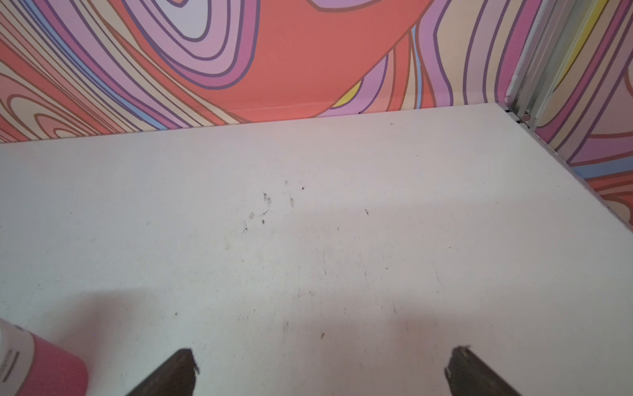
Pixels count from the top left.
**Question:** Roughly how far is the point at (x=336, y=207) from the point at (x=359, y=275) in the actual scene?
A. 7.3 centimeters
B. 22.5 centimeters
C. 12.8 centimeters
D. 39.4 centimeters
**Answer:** A

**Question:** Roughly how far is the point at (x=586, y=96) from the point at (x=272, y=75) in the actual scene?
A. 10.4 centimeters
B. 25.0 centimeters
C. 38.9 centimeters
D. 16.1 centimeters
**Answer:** C

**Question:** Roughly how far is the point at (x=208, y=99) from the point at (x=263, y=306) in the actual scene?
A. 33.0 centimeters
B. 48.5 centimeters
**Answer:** A

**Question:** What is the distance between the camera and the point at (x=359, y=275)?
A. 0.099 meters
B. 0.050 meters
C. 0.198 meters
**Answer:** C

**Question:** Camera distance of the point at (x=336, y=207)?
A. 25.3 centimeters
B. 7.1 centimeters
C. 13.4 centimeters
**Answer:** A

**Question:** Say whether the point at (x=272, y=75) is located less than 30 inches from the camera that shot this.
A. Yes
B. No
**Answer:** A

